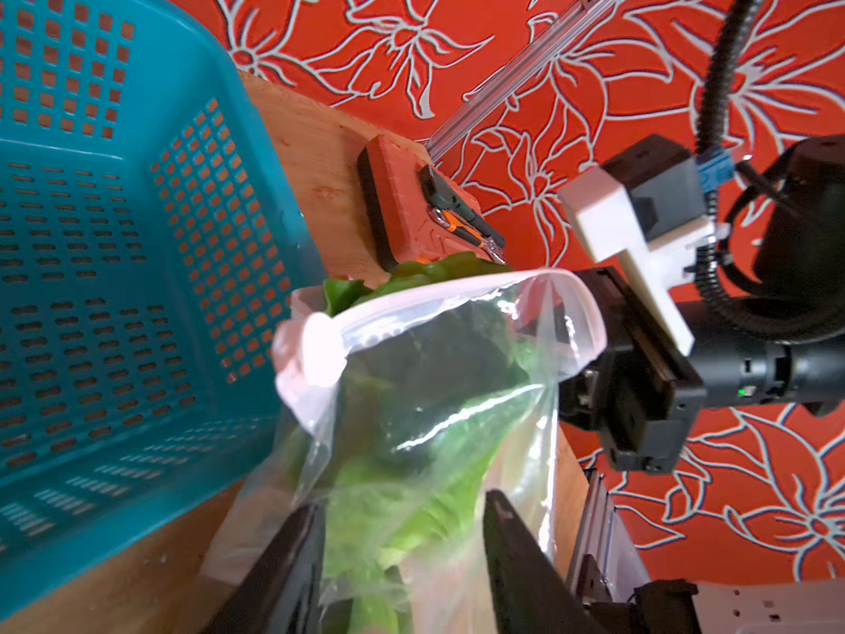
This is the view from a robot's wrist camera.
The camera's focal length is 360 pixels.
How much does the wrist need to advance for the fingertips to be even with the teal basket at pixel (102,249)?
0.161 metres.
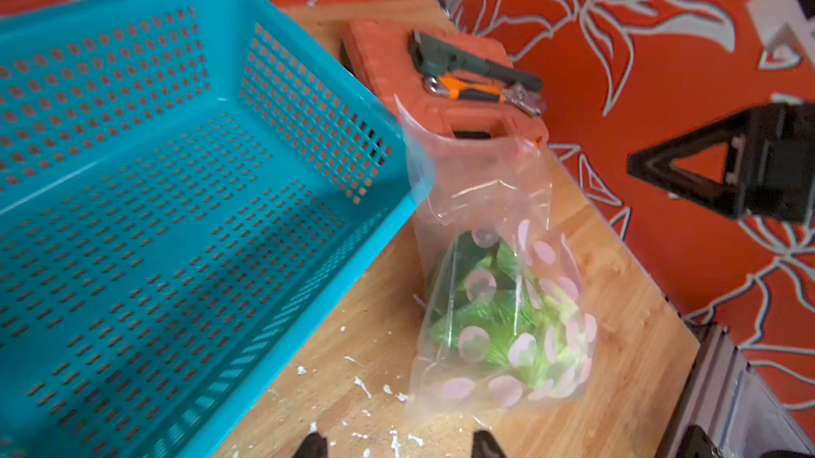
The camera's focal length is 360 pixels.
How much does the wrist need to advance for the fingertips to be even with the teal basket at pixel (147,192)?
0.235 metres.
